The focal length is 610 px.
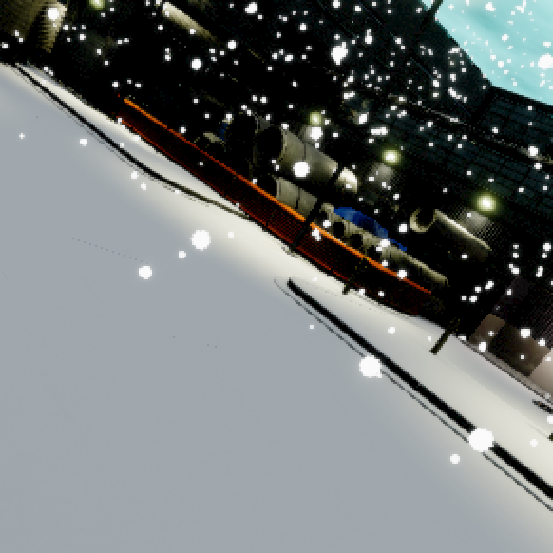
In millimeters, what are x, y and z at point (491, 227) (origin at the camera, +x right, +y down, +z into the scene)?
(9137, -1801, 28618)

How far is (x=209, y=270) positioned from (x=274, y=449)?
24.2 feet

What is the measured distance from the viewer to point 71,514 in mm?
3848

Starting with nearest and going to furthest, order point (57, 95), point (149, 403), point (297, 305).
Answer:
point (149, 403), point (297, 305), point (57, 95)

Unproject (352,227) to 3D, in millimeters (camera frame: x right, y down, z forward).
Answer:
(2984, -1772, 26457)

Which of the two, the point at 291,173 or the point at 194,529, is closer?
the point at 194,529

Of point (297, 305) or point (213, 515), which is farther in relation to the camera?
point (297, 305)

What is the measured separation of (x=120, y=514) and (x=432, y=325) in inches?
948

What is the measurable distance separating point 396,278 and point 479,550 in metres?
16.0

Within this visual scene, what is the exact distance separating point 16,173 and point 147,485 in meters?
9.29

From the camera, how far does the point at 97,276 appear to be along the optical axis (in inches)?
356

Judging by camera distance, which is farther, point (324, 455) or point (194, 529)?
point (324, 455)

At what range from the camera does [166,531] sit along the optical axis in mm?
4267

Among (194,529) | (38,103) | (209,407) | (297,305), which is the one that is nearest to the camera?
(194,529)

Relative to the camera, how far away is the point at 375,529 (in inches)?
246

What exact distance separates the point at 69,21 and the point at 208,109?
9.64 meters

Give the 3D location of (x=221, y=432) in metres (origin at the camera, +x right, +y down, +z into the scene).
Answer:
(-0.60, 1.70, 6.40)

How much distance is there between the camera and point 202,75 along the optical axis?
37869 millimetres

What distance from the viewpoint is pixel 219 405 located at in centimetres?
707

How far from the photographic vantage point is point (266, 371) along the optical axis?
925 centimetres

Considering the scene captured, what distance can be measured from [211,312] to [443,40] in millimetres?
43266

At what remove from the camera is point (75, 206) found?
12.4 metres

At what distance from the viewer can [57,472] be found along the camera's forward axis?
420 centimetres
